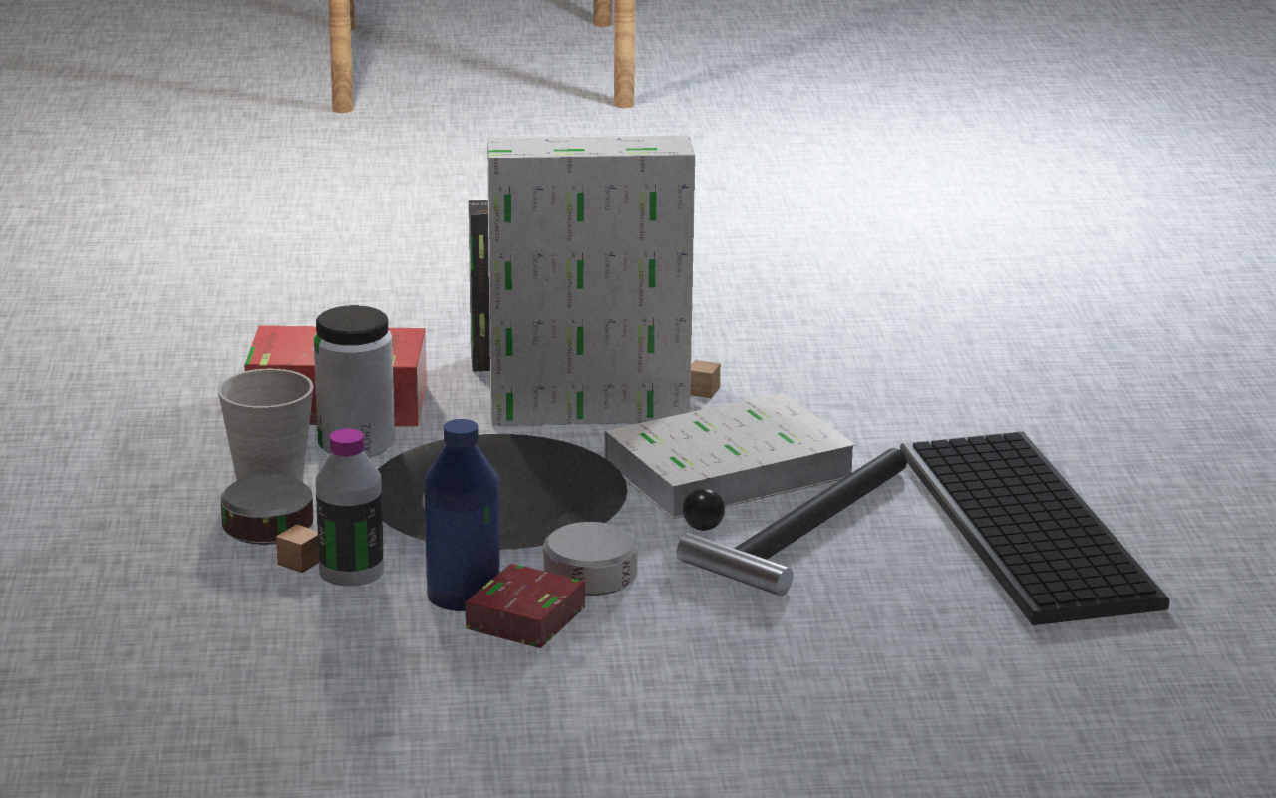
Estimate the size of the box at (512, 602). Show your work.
True size ≈ 8.7 cm
Endpoints: (476, 593), (573, 617)
Size in pixels = √((573 − 476)² + (617 − 593)²) = 100 px
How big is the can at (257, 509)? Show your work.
True size ≈ 8.3 cm
Endpoints: (222, 511), (312, 507)
Size in pixels = √((312 − 222)² + (511 − 507)²) = 90 px
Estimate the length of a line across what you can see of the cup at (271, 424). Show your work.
True size ≈ 7.8 cm
Endpoints: (226, 424), (308, 425)
Size in pixels = √((308 − 226)² + (425 − 424)²) = 82 px
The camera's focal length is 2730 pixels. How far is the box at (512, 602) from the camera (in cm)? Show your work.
Distance from the camera = focal length × true size ÷ size in pixels = 2730 × 8.7 ÷ 100 = 237.5 cm
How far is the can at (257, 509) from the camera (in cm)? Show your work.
Distance from the camera = focal length × true size ÷ size in pixels = 2730 × 8.3 ÷ 90 = 251.8 cm
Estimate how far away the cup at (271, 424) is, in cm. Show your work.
Distance from the camera = focal length × true size ÷ size in pixels = 2730 × 7.8 ÷ 82 = 259.7 cm
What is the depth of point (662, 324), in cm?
273.5
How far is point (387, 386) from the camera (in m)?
2.680
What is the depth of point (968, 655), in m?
2.354
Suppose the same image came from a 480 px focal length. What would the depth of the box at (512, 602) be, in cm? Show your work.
Distance from the camera = focal length × true size ÷ size in pixels = 480 × 8.7 ÷ 100 = 41.8 cm
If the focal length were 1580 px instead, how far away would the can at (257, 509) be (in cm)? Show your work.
Distance from the camera = focal length × true size ÷ size in pixels = 1580 × 8.3 ÷ 90 = 145.7 cm
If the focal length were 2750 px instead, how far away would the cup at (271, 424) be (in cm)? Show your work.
Distance from the camera = focal length × true size ÷ size in pixels = 2750 × 7.8 ÷ 82 = 261.6 cm
